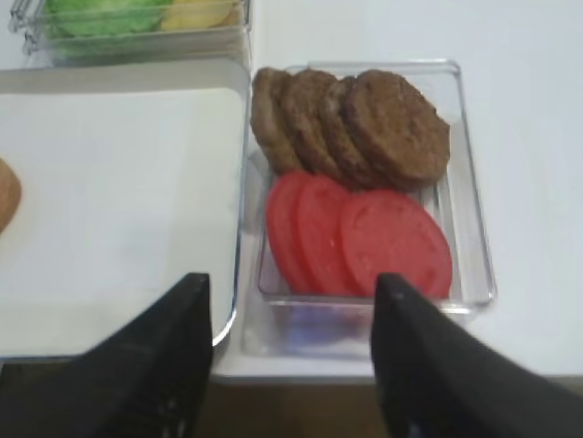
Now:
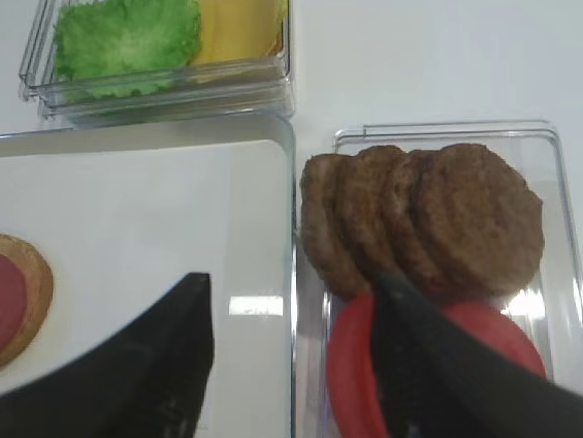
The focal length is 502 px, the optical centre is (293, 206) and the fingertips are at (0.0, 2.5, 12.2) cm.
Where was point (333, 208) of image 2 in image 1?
[278, 103]
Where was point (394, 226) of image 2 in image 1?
[328, 122]
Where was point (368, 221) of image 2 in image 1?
[307, 115]
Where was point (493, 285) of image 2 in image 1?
[407, 172]
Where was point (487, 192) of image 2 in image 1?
[404, 110]
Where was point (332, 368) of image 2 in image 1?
[271, 213]
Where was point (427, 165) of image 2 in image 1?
[356, 79]
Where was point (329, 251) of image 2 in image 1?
[273, 129]
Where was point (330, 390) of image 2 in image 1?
[269, 230]
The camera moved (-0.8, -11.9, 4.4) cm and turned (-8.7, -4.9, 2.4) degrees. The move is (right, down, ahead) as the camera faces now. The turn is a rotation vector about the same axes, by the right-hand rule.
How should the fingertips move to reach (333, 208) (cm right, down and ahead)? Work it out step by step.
In image 1: (278, 103)
Lens distortion: small
Corrected for the turn = (278, 103) rotated by (8.7, 4.9, -2.4) degrees = (315, 20)
Disparity in y = 20 - 208 = -188 px
Pixels from centre = 20 - 206 = -186 px
Depth = (focal length * move down - pixels from centre * move ahead) / disparity = (502 * (-11.9) - (-186) * 4.4) / (-188) = (-5973.8 - (-818.4)) / (-188) = -5155.4 / (-188) = 27.4 cm
Right of the camera = (x - centre x) * depth / focal length = (333 - 293) * 27.4 / 502 = 2.2 cm
Down from the camera = (y - centre y) * depth / focal length = (208 - 206) * 27.4 / 502 = 0.1 cm
From the fingertips = (right, down, depth) - fingertips = (2.2, 0.1, 27.4) - (0.0, 2.5, 12.2) = (2.2, -2.4, 15.2) cm
Is that point where the fingertips would close? no
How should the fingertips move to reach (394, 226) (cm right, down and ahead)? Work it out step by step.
In image 1: (328, 122)
Lens distortion: small
Corrected for the turn = (328, 122) rotated by (8.7, 4.9, -2.4) degrees = (368, 37)
Disparity in y = 37 - 226 = -189 px
Pixels from centre = 37 - 206 = -169 px
Depth = (focal length * move down - pixels from centre * move ahead) / disparity = (502 * (-11.9) - (-169) * 4.4) / (-189) = (-5973.8 - (-743.6)) / (-189) = -5230.2 / (-189) = 27.7 cm
Right of the camera = (x - centre x) * depth / focal length = (394 - 293) * 27.7 / 502 = 5.6 cm
Down from the camera = (y - centre y) * depth / focal length = (226 - 206) * 27.7 / 502 = 1.1 cm
From the fingertips = (right, down, depth) - fingertips = (5.6, 1.1, 27.7) - (0.0, 2.5, 12.2) = (5.6, -1.4, 15.5) cm
Is that point where the fingertips would close? no
